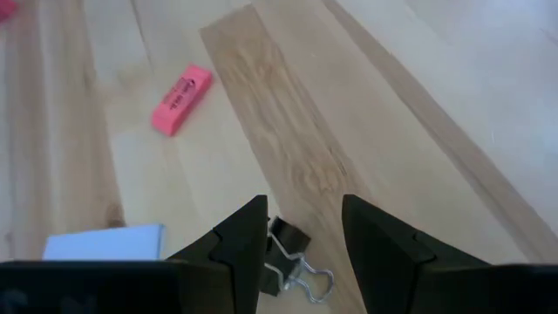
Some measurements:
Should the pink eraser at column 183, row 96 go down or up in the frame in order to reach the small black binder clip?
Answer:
Down
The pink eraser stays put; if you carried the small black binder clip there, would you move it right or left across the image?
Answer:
Left
